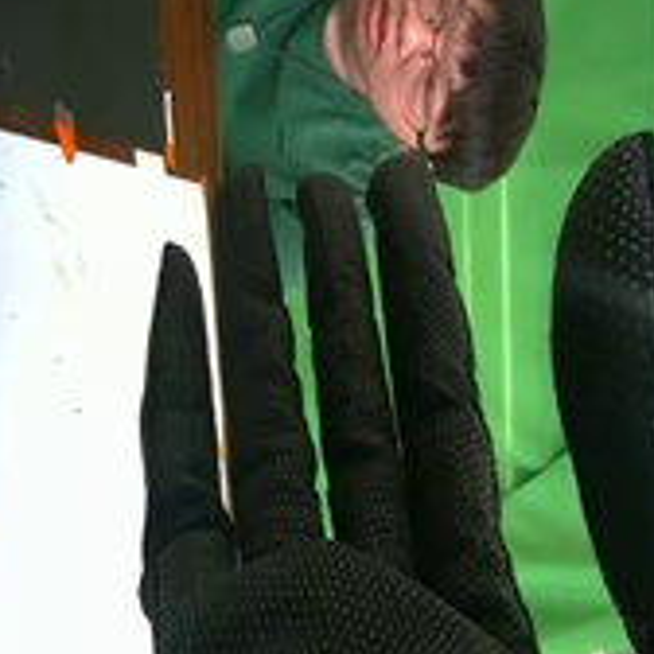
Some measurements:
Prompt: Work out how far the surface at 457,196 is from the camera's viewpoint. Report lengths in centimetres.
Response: 135.4

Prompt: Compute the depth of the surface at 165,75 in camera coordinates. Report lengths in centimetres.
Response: 37.5

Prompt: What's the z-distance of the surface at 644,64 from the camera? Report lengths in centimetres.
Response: 128.1

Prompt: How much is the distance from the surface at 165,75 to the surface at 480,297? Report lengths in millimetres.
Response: 1149

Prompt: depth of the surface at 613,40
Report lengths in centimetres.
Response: 128.7

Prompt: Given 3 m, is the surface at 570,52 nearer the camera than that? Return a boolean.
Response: true

